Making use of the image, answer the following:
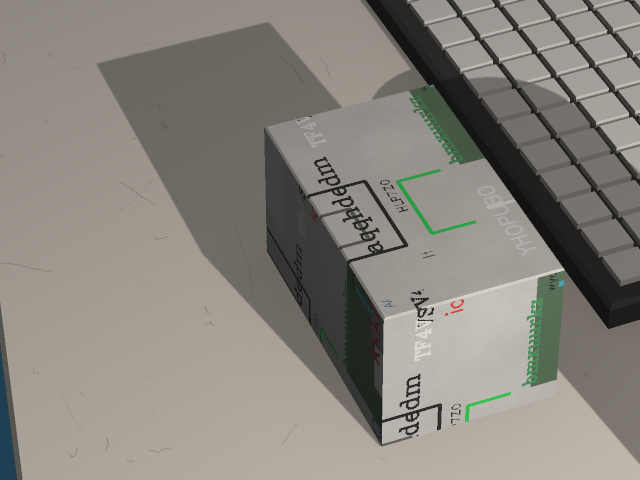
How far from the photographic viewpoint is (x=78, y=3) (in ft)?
4.086

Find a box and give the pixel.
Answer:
(412, 263)

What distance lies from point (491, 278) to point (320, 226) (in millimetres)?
73

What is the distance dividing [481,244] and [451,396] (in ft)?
0.198

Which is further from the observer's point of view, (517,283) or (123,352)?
(123,352)

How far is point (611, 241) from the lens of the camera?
3.580 feet

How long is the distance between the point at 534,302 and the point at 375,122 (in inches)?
4.36

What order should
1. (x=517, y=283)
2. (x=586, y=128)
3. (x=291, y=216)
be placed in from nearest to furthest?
(x=517, y=283), (x=291, y=216), (x=586, y=128)

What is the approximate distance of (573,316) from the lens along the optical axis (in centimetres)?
108.2

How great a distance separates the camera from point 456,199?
40.67 inches

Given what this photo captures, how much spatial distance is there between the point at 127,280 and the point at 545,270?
0.627ft

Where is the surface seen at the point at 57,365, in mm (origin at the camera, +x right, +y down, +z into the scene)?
(-105, 50, 1062)

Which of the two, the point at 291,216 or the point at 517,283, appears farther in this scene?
the point at 291,216

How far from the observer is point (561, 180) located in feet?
3.676

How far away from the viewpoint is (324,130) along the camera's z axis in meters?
1.065

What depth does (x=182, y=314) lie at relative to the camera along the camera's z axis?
1.084 metres

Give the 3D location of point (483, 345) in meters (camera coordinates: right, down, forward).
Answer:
(0.062, 0.040, 1.012)

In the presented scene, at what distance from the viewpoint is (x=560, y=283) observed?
3.303 ft
